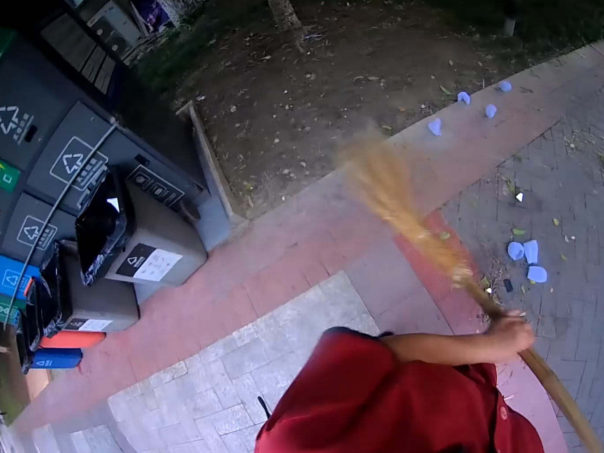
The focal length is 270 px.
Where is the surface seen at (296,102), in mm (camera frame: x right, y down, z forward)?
(-56, -916, 1877)

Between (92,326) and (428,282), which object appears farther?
(92,326)

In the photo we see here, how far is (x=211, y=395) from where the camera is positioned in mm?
1440

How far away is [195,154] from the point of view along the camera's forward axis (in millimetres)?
2097

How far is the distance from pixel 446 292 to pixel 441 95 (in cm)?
135.5

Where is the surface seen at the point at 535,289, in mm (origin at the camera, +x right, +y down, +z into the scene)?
(1231, 327, 1026)

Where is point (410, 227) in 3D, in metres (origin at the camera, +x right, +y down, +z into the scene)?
(0.330, 0.003, 0.791)

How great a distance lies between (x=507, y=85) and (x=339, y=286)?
201.1cm

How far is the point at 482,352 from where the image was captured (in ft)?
1.098

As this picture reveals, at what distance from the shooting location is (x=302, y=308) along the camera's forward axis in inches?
55.59

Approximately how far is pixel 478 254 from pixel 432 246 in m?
0.730

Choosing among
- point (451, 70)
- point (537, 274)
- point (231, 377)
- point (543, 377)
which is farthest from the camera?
point (451, 70)

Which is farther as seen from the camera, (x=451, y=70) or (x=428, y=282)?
(x=451, y=70)

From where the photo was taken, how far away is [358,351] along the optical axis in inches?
11.96

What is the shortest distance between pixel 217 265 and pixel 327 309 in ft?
2.591

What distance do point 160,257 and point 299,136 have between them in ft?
3.841

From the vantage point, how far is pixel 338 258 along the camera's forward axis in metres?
1.429

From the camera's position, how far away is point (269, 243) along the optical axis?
1.622 m

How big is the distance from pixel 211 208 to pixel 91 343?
2.133 metres

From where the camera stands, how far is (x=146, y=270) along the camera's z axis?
134.1 centimetres

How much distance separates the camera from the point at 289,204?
1.681 m

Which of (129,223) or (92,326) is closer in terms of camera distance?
(129,223)

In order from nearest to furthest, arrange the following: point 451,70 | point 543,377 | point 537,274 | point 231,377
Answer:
point 543,377
point 537,274
point 231,377
point 451,70
